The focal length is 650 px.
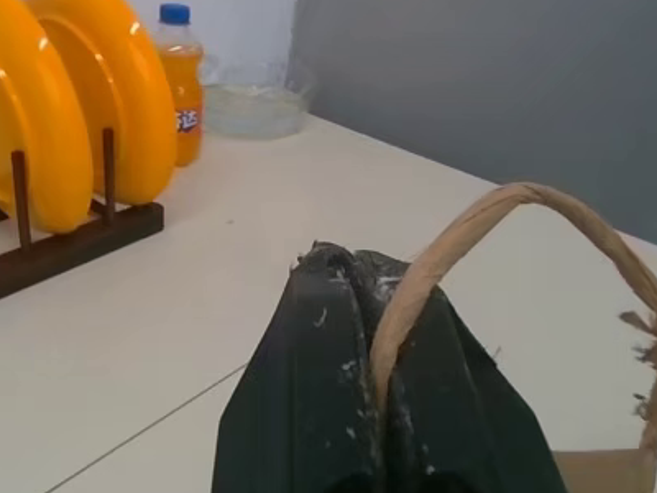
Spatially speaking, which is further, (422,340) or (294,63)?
(294,63)

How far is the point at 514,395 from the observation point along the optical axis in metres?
0.067

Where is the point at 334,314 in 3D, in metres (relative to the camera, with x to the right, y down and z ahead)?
(0.001, 0.008, 0.073)

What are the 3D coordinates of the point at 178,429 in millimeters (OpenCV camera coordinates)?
(-81, 99, 350)

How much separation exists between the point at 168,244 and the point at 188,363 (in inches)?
5.76

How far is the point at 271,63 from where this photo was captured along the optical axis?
866 millimetres

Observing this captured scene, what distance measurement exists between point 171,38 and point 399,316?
58.3cm

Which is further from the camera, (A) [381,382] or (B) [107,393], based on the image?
(B) [107,393]

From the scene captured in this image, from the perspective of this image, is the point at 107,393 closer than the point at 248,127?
Yes

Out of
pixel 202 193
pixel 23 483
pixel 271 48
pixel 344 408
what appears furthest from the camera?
pixel 271 48

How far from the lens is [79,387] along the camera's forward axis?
369mm

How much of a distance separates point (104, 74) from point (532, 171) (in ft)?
1.827

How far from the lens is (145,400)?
367mm

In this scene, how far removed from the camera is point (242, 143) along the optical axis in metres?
0.733

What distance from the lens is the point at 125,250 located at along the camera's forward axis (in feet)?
1.636

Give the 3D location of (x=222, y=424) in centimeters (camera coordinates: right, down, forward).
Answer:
(-1.1, 1.8, 6.5)

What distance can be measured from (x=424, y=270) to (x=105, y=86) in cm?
39.6

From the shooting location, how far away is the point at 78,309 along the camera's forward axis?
428mm

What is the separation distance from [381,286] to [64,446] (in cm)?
30.5

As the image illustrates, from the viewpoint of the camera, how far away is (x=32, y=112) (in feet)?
1.219

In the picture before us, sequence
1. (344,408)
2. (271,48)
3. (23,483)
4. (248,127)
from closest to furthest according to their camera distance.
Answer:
1. (344,408)
2. (23,483)
3. (248,127)
4. (271,48)

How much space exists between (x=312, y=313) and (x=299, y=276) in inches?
0.41

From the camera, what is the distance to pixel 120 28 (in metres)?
0.407
